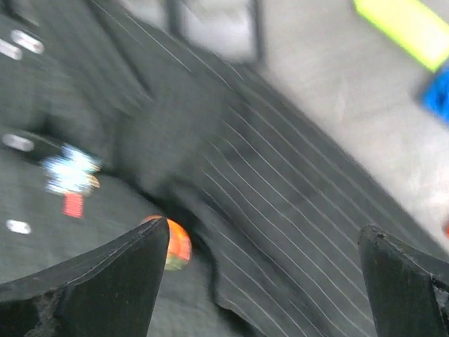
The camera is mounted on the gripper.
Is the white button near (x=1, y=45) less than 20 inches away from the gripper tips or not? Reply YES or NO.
YES
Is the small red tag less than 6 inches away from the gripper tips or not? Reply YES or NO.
NO
